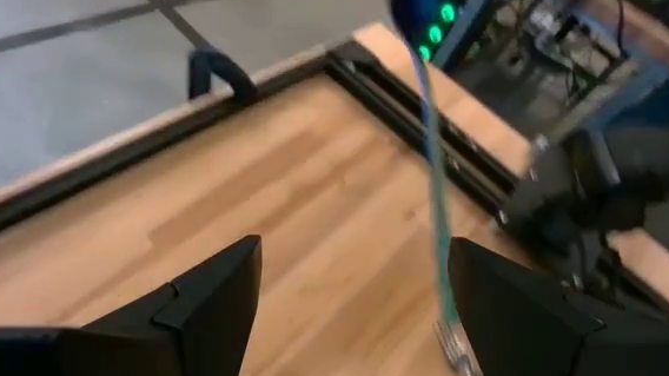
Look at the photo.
The spot at (x=590, y=230) appears at a camera distance of 42.0 centimetres.
The spot at (x=200, y=91) has a depth from the camera of 45.6 centimetres.
Measured from the camera, the spot at (x=349, y=47) is 55.8 centimetres away.
The camera is separated from the spot at (x=204, y=58) by 44.2 centimetres.
The distance from the camera to the spot at (x=582, y=235) is 43.5 centimetres.
Out of the spot at (x=504, y=94) and the spot at (x=139, y=305), the one further from the camera is the spot at (x=504, y=94).
